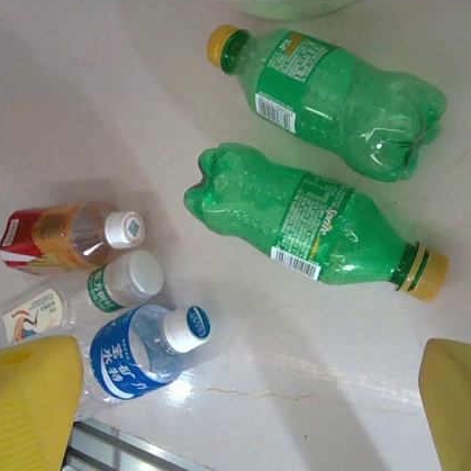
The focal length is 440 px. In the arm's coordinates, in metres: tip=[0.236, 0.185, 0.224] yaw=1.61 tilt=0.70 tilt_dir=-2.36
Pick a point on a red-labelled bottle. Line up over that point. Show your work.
Red-labelled bottle: at (56, 235)
Spot straight below the gripper: (406, 269)
Offset right in the image ≈ -0.267 m
Offset up in the image ≈ 0.011 m
Image right, in the arm's axes = (cos(yaw), sin(yaw)) = (cos(1.61), sin(1.61)) = (-0.039, 0.999)
Image up, in the arm's axes = (-sin(yaw), cos(yaw)) = (-0.999, -0.039)
Move = offset right * image right + offset up * image up = -0.267 * (-0.039, 0.999) + 0.011 * (-0.999, -0.039) = (-0.001, -0.267) m
Goal = tip + move = (0.236, 0.185) + (-0.001, -0.267) = (0.235, -0.082) m
Distance to move = sqrt((-0.001)^2 + (-0.267)^2) = 0.267 m
Lined up already (within 0.02 m)? 0.267 >= 0.02, so no
